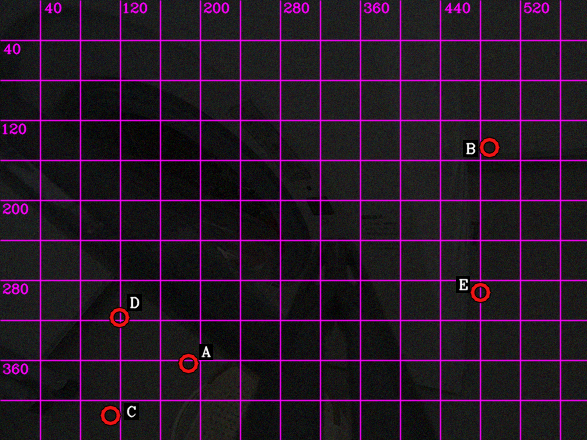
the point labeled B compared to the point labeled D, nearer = The point labeled B.
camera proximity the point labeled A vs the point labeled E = The point labeled E.
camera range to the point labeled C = 28.6 inches.
